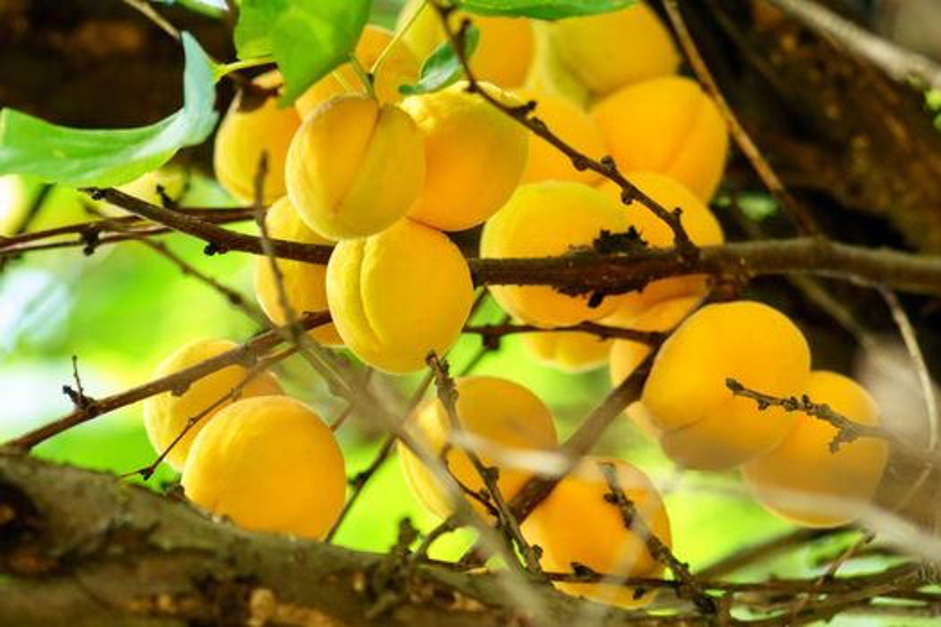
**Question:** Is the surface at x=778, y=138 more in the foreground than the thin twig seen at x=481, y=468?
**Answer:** No

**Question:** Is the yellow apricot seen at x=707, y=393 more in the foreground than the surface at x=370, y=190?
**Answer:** No

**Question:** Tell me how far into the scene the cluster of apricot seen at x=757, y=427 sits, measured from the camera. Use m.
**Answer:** The cluster of apricot seen at x=757, y=427 sits 0.573 metres from the camera.

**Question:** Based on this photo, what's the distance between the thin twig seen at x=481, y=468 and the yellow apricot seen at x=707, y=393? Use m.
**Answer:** The thin twig seen at x=481, y=468 and the yellow apricot seen at x=707, y=393 sit about 0.098 metres from each other.

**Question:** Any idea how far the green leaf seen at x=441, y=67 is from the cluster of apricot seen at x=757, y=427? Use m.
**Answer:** Measured in 3D, the distance from the green leaf seen at x=441, y=67 to the cluster of apricot seen at x=757, y=427 is 0.143 metres.

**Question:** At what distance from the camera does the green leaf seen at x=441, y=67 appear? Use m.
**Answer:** The green leaf seen at x=441, y=67 lies at roughly 0.506 metres from the camera.

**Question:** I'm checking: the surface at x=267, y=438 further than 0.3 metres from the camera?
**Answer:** Yes

